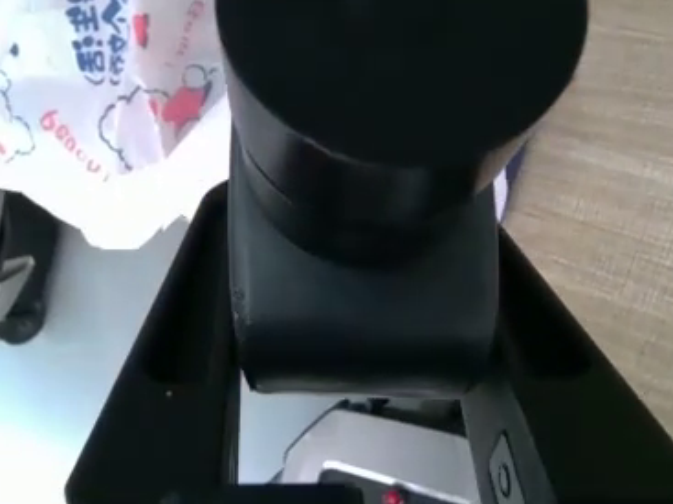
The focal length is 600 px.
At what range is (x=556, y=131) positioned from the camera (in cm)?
35.1

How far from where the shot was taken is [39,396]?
177.4 cm

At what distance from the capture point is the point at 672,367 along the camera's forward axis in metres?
0.320

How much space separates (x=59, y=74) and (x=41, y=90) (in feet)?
0.070

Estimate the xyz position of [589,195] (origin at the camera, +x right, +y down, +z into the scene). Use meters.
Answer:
(0.140, -0.032, 0.343)

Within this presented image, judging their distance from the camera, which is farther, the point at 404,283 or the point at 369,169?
the point at 404,283

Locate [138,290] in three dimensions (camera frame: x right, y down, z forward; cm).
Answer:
(-50.7, 9.9, 151.8)

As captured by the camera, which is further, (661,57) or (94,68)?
(94,68)

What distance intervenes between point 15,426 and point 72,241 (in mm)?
670

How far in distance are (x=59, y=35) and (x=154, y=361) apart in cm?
45.4

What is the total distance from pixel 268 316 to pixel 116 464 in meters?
0.027

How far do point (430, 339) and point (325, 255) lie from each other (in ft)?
0.062

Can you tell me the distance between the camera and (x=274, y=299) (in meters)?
0.085

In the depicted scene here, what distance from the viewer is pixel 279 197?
7.2cm

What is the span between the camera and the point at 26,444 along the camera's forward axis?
1817mm

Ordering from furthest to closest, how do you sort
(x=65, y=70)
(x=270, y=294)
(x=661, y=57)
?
1. (x=65, y=70)
2. (x=661, y=57)
3. (x=270, y=294)

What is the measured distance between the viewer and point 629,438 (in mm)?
79

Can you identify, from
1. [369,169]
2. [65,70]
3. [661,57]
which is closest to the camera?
[369,169]

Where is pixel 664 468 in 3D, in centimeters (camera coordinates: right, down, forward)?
(3.9, 2.6, 7.6)

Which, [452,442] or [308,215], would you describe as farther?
[452,442]

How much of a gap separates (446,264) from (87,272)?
5.582 ft

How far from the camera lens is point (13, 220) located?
1.587m

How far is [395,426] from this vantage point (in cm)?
96.8
